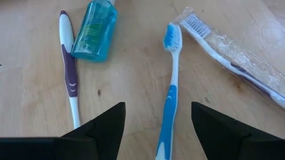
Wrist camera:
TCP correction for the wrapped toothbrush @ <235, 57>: Right by 7.4 centimeters; up by 3.1 centimeters.
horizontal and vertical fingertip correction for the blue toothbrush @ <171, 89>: Right by 1.5 centimeters; up by 0.4 centimeters.
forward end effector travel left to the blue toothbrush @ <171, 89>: 2.5 centimeters.
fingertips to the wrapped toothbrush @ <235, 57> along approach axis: 3.4 centimeters.
